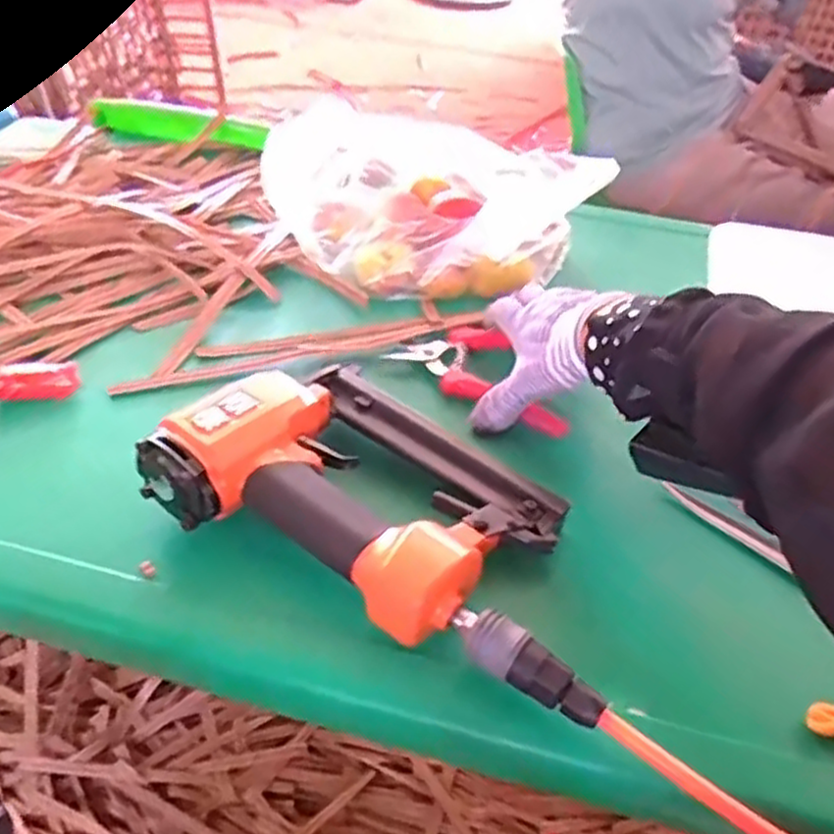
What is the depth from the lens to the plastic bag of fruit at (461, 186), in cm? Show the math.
Opposite edges: (261, 174), (568, 244)
Physical size parallel to the image plane ≈ 27.8 cm
Size in the image = √((568 − 261)² + (244 − 174)²) = 315 px
Focal length ≈ 760 px
Depth = focal length × physical size / size in the image = 760 × 27.8 / 315 = 67.1 cm
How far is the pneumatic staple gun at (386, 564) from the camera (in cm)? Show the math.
Opposite edges: (136, 454), (607, 704)
Physical size parallel to the image plane ≈ 31.1 cm
Size in the image = √((607 − 136)² + (704 − 454)²) = 533 px
Depth = focal length × physical size / size in the image = 760 × 31.1 / 533 = 44.3 cm
